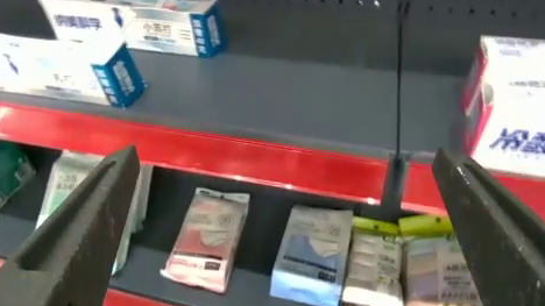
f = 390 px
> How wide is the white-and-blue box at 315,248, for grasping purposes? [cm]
I'd estimate 11.8 centimeters.
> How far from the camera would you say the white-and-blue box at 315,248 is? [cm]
Depth: 69.0 centimeters.
